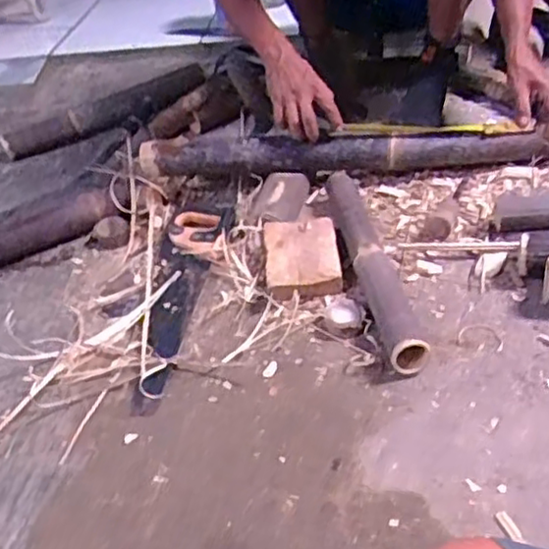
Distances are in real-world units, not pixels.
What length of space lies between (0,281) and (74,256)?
12.4 cm

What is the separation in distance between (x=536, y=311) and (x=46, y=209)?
849 mm

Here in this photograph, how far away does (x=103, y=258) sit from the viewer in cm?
123.9

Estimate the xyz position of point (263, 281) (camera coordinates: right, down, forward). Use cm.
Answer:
(-1.5, 1.2, 109.2)

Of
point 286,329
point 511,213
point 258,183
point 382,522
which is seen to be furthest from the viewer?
point 258,183

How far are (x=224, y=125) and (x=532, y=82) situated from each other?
2.132 ft

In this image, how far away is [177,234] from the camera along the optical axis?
121.9 centimetres

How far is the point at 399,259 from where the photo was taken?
3.604ft

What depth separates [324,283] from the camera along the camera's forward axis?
105.3cm

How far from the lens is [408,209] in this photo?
1.222 metres

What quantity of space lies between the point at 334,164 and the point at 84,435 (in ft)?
2.183

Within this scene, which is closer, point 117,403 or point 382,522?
point 382,522

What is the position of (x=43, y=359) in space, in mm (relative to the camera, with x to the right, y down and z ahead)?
(-327, 124, 1018)

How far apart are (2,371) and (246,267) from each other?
1.286ft

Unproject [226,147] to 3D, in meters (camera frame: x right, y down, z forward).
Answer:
(-0.081, -0.219, 1.260)

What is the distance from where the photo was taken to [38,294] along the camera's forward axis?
1188mm

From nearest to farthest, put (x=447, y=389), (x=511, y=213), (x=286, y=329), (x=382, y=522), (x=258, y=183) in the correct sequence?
(x=382, y=522) → (x=447, y=389) → (x=286, y=329) → (x=511, y=213) → (x=258, y=183)

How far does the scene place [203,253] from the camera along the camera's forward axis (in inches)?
46.15

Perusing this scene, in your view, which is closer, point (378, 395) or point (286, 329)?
point (378, 395)

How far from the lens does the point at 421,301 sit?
1.016 m

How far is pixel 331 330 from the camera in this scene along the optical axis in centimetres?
99.1

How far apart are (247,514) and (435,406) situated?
0.273 meters

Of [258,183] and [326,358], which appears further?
[258,183]
